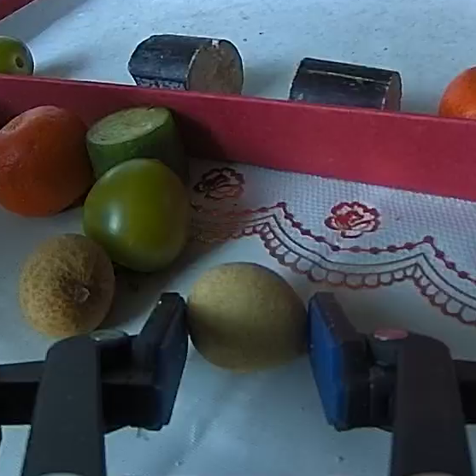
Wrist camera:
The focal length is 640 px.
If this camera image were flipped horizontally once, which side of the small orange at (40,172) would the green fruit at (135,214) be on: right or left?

left

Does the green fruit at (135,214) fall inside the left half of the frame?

yes

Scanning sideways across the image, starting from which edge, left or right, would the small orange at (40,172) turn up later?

right

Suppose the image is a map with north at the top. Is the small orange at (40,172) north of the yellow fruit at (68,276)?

yes

